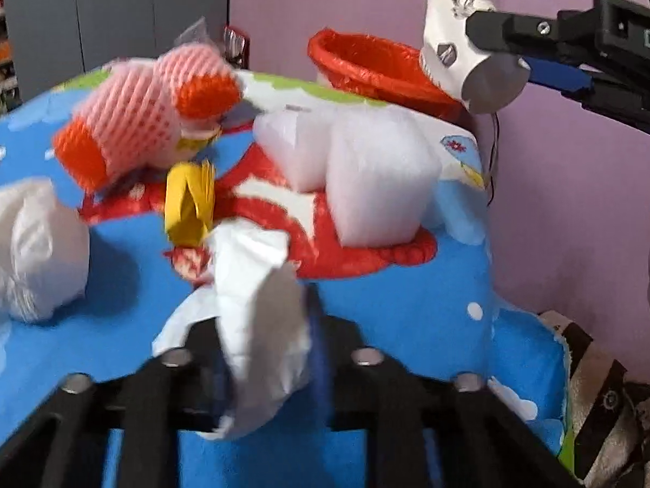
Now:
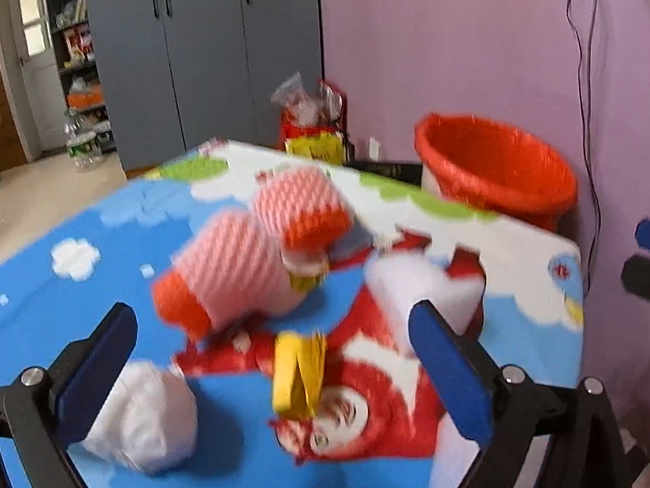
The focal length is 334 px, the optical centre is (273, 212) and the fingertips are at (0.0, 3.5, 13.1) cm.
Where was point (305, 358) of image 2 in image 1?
[195, 180]
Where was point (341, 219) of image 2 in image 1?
[231, 87]
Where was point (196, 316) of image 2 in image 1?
[92, 157]
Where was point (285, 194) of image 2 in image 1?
[179, 63]
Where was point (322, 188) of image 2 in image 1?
[215, 61]
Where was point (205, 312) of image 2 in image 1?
[101, 152]
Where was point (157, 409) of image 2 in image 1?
[46, 206]
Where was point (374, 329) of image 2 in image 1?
[266, 173]
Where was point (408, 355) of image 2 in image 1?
[302, 191]
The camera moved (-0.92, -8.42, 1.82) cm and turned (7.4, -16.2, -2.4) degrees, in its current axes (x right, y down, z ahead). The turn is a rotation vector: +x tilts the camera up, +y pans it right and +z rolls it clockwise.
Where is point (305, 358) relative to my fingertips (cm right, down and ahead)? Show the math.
In image 1: (195, 180)
Lens distortion: too large to triangulate
Depth by eye ~ 19.0 cm
Right of the camera ~ 2.0 cm
Down from the camera ~ 9.0 cm
Offset = (right, down, depth) - fingertips = (2.0, 9.0, 19.0) - (0.0, 3.5, 13.1) = (2.0, 5.5, 5.9) cm
Between the fingers? no
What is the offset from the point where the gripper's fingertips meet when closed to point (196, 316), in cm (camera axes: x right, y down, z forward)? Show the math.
In image 1: (92, 157)
Lens distortion: too large to triangulate
Depth by eye ~ 21.3 cm
Right of the camera ~ -5.2 cm
Down from the camera ~ 7.0 cm
Offset = (right, down, depth) - fingertips = (-5.2, 7.0, 21.3) - (0.0, 3.5, 13.1) = (-5.2, 3.5, 8.2) cm
Between the fingers? no
